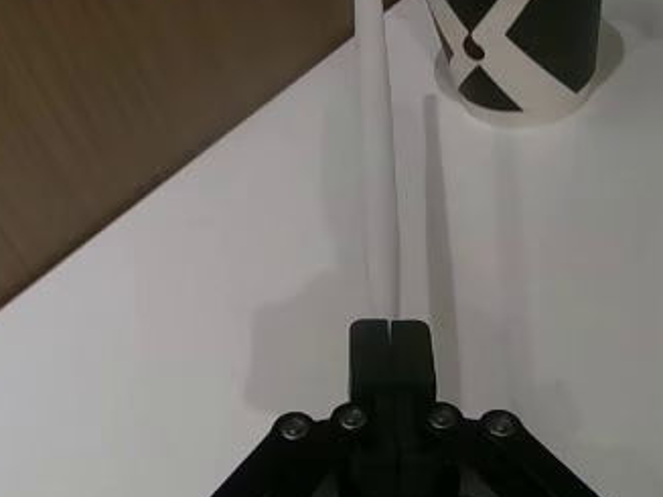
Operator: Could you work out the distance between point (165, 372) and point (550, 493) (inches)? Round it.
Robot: 8 in
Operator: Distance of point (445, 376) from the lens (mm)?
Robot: 283 mm
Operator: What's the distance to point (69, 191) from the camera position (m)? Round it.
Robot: 0.38 m
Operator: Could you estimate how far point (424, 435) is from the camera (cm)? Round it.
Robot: 15 cm
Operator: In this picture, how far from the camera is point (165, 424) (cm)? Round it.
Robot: 30 cm
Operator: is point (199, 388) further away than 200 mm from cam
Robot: yes
